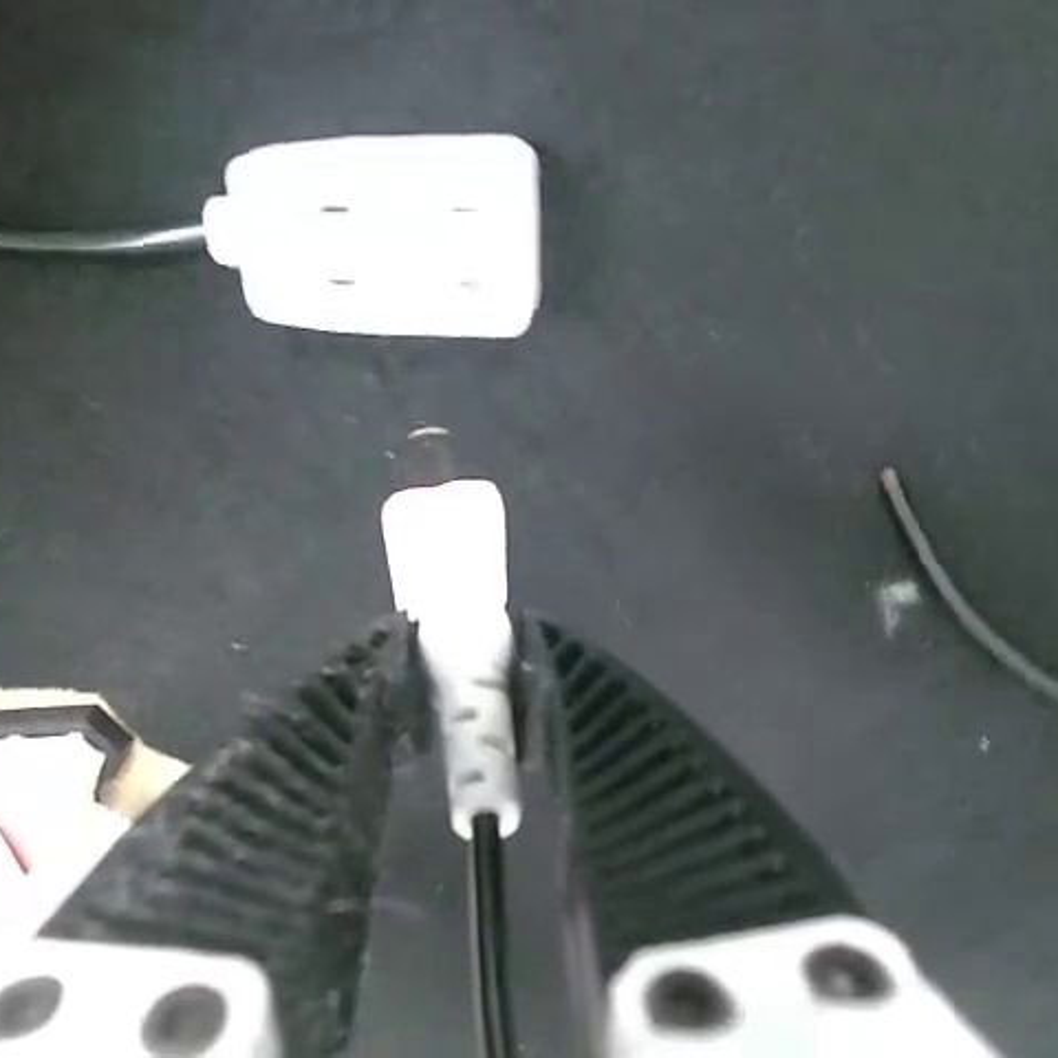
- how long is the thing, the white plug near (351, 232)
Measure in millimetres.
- 60 millimetres
